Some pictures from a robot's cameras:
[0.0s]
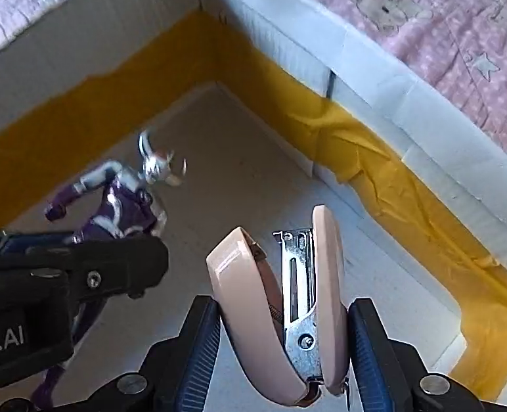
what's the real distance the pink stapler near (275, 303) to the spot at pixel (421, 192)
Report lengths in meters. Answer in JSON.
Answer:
{"answer_m": 0.077}
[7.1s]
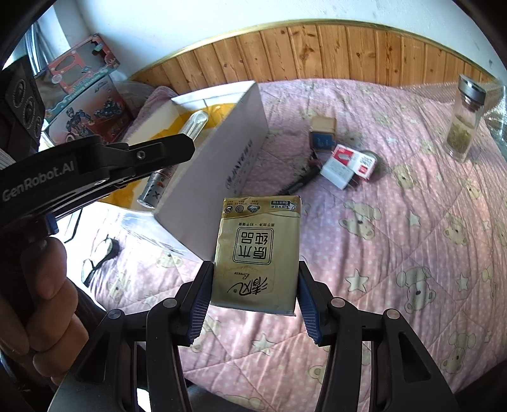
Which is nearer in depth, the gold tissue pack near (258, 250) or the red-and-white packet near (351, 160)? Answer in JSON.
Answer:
{"answer": "gold tissue pack"}
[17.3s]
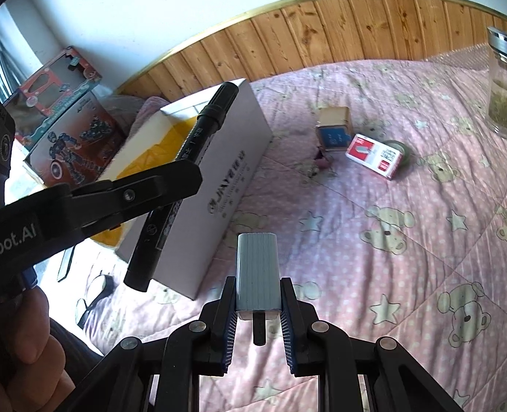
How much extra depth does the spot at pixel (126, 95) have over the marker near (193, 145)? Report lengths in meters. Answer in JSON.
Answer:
{"answer_m": 0.681}
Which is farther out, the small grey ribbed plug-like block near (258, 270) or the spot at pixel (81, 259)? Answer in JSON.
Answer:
{"answer": "spot at pixel (81, 259)"}
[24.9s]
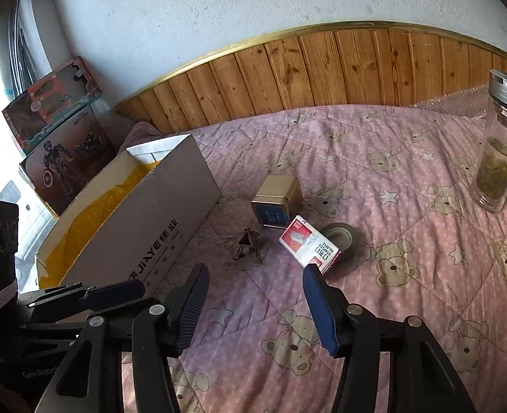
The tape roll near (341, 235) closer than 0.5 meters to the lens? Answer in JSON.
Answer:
{"answer": true}
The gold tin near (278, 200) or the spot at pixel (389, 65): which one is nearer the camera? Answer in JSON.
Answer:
{"answer": "gold tin near (278, 200)"}
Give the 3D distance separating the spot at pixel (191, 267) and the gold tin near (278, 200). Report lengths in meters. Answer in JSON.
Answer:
{"answer_m": 0.143}
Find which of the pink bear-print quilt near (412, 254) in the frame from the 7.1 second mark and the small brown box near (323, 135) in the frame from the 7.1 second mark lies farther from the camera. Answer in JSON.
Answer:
{"answer": "small brown box"}
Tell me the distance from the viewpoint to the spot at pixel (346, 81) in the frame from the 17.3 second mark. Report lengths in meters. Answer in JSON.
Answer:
{"answer_m": 0.429}
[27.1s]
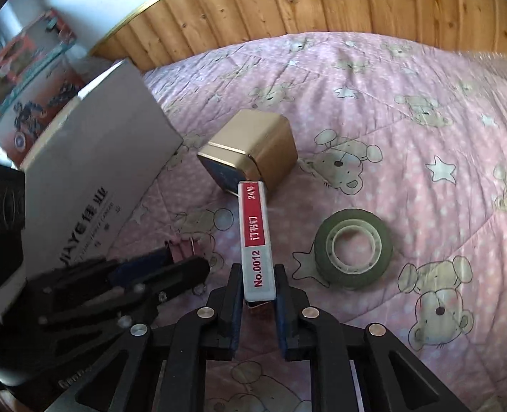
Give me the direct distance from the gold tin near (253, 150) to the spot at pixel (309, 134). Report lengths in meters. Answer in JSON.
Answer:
{"answer_m": 0.079}
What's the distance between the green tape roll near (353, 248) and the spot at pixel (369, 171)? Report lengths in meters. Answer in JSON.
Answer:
{"answer_m": 0.062}
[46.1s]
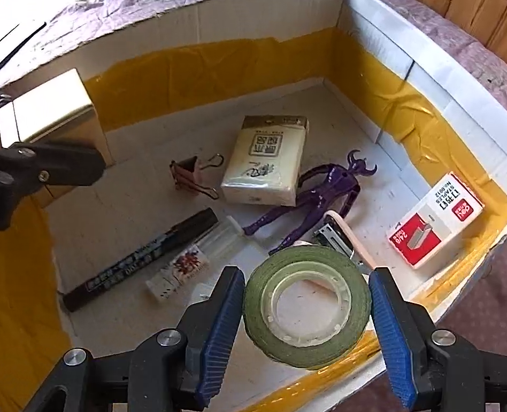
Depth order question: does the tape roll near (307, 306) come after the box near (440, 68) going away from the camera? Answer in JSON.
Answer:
{"answer": false}
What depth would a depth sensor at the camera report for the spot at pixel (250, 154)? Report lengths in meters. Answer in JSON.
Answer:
{"answer_m": 0.243}
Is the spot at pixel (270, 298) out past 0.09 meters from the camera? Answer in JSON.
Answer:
{"answer": true}
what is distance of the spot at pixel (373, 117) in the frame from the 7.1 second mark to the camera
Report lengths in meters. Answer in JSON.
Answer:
{"answer_m": 0.349}
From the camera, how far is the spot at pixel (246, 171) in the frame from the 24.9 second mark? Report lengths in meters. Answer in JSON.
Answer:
{"answer_m": 0.394}
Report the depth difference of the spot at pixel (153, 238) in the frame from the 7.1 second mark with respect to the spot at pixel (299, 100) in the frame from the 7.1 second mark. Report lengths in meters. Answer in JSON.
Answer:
{"answer_m": -0.216}
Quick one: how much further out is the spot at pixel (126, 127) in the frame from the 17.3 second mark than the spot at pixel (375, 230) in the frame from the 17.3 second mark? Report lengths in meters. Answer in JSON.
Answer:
{"answer_m": 0.667}
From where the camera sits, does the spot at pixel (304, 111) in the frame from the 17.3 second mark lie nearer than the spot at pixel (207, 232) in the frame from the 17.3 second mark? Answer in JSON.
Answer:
{"answer": false}
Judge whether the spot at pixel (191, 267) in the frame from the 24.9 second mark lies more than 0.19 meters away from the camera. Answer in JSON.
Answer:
{"answer": true}
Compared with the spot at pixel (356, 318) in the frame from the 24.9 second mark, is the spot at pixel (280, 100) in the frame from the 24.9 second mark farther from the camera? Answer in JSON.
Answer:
{"answer": true}
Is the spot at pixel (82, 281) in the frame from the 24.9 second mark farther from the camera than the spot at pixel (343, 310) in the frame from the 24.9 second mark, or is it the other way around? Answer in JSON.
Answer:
{"answer": "spot at pixel (82, 281) in the frame from the 24.9 second mark"}
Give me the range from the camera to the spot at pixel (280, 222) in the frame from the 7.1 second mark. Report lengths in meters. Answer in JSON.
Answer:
{"answer_m": 0.116}
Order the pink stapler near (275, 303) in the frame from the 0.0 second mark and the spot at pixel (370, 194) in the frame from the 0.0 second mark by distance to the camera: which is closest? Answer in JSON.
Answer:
{"answer": "pink stapler near (275, 303) in the frame from the 0.0 second mark"}
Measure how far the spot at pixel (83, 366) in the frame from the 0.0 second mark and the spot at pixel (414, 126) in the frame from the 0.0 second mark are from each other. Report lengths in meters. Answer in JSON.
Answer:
{"answer_m": 0.206}
